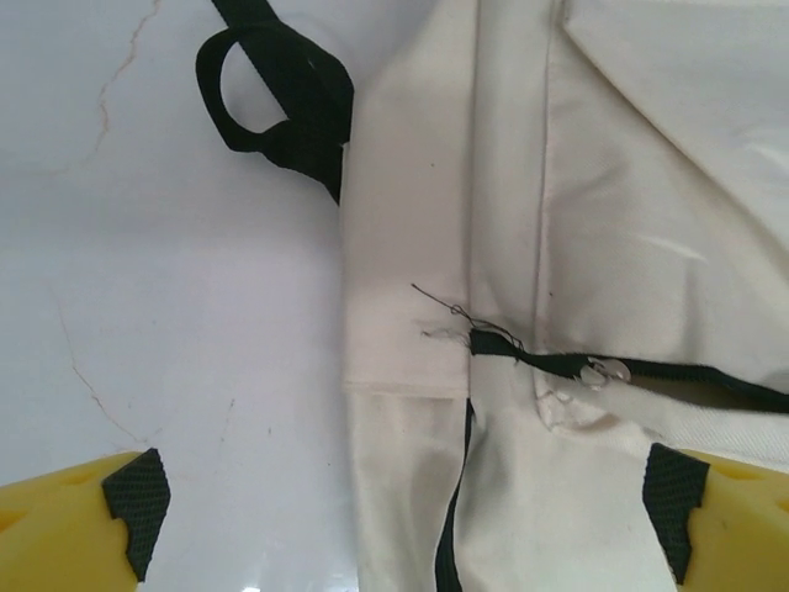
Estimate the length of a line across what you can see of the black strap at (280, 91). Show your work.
Physical span ≈ 6.0 cm
Edges: (251, 151), (307, 39)
Span in the image = sqrt((307 - 251)^2 + (151 - 39)^2) = 125 px
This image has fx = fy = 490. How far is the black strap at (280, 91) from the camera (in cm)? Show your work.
Depth = focal length * physical span / span in the image = 490 * 6.0 / 125 = 23.5 cm
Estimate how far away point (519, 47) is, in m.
0.189
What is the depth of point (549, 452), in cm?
19.8
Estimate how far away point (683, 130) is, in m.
0.184
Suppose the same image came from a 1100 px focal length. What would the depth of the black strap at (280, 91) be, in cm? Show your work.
Depth = focal length * physical span / span in the image = 1100 * 6.0 / 125 = 52.8 cm
